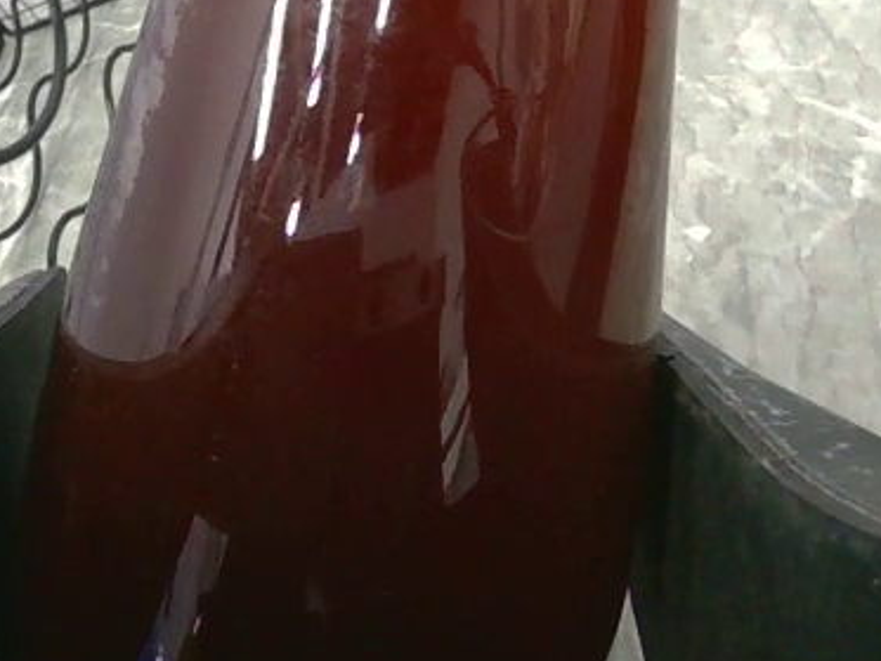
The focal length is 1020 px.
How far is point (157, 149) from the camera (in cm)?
9.9
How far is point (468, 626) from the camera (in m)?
0.09
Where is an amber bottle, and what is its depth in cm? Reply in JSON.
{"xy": [343, 440], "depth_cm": 9.1}
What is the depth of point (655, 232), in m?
0.11
